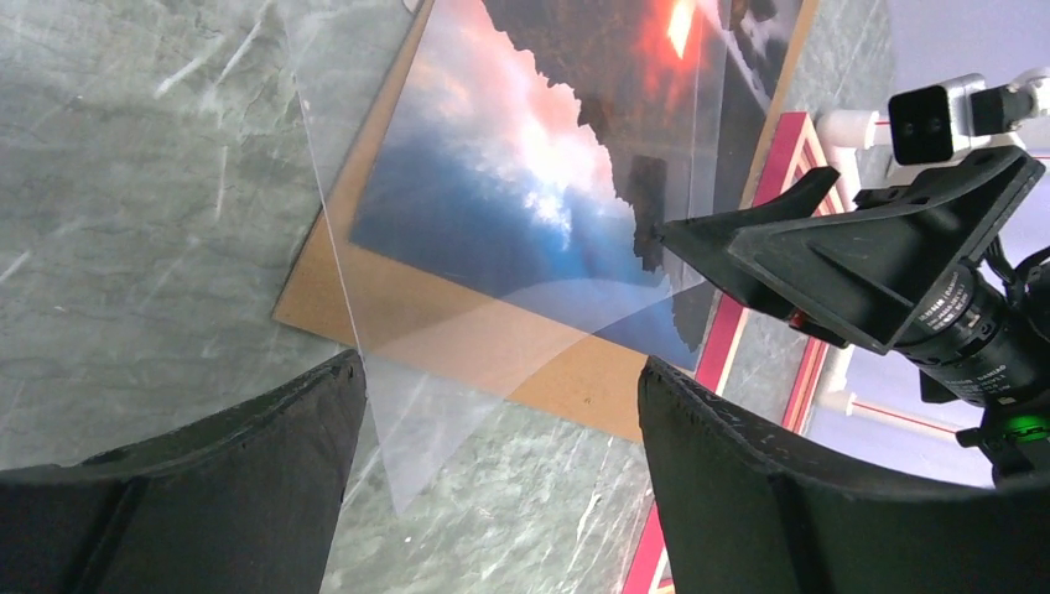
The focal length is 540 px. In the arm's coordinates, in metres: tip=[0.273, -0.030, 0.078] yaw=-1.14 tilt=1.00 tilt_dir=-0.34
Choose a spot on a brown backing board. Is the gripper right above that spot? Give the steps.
Brown backing board: pixel (450, 331)
Going straight down, the gripper lands at: (369, 317)
Gap right in the picture: about 0.038 m
Gap up in the picture: about -0.013 m
Picture right, in the arm's axes = (cos(yaw), sin(yaw)) = (cos(-1.14), sin(-1.14)) = (0.418, -0.909)
Picture up, in the arm's axes = (-sin(yaw), cos(yaw)) = (0.909, 0.418)
Move = gap right * picture right + gap up * picture up = 0.038 * (0.418, -0.909) + (-0.013) * (0.909, 0.418) = (0.004, -0.040) m
Goal = tip + move = (0.273, -0.030) + (0.004, -0.040) = (0.277, -0.070) m
Length of the move = sqrt(0.004^2 + (-0.040)^2) = 0.040 m
Lined up (within 0.02 m)? 0.040 >= 0.02, so no
